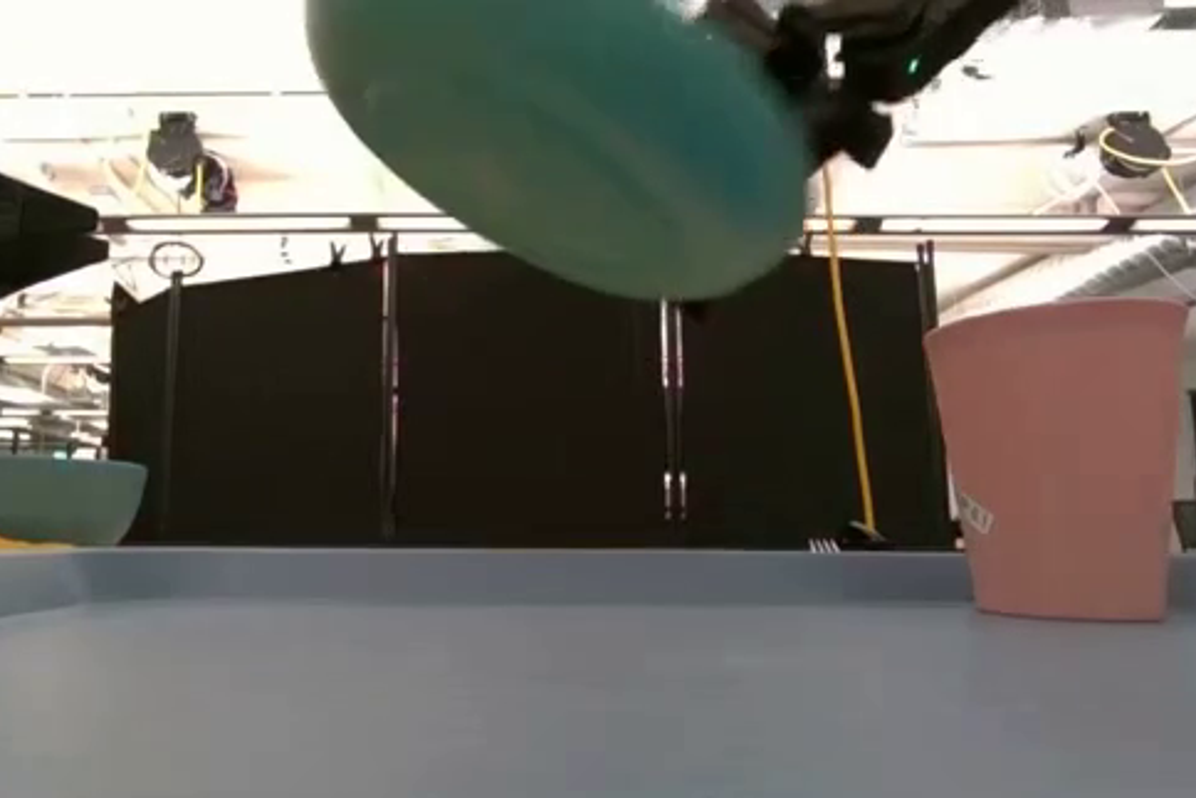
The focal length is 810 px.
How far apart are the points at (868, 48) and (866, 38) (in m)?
0.007
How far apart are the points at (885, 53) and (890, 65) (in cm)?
1.4
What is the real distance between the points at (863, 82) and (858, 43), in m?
0.035
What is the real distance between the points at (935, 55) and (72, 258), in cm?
52.5
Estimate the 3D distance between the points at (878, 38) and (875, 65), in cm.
1.5
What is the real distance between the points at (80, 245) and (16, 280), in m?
0.039
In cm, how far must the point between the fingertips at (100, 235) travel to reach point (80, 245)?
2.3
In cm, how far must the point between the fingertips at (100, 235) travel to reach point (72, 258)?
2.6
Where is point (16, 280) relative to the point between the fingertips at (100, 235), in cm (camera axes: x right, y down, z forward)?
-4.9, 2.3, 0.6
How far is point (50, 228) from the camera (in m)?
0.406
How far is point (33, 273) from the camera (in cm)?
44.7
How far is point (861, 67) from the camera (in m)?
0.500
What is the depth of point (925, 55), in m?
0.487
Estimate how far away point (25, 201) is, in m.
0.402
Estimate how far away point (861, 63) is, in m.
0.495
